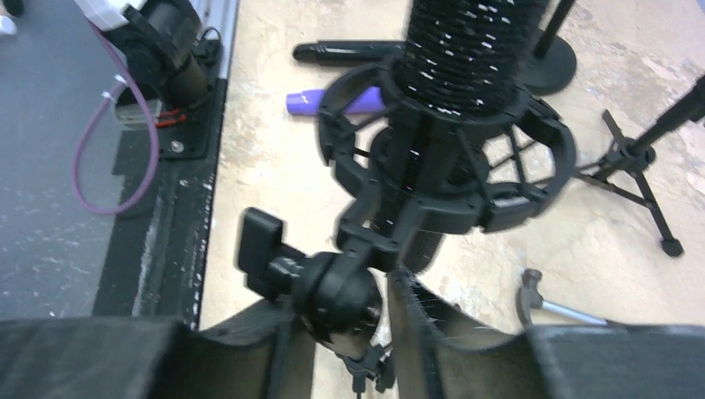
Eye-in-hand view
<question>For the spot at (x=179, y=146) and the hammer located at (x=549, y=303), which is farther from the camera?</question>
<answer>The spot at (x=179, y=146)</answer>
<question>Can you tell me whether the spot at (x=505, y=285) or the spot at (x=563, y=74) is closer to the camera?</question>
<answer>The spot at (x=505, y=285)</answer>
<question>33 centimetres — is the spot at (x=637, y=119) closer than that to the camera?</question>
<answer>No</answer>
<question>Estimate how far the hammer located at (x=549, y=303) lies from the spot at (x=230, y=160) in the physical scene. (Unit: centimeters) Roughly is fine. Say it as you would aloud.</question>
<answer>Forty centimetres</answer>
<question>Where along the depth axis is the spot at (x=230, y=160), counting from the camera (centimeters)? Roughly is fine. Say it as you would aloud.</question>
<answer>Forty-six centimetres</answer>
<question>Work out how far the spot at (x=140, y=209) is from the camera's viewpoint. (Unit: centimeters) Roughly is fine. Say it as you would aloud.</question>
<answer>Forty-two centimetres</answer>
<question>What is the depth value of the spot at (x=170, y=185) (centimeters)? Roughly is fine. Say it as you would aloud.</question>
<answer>Forty-four centimetres</answer>
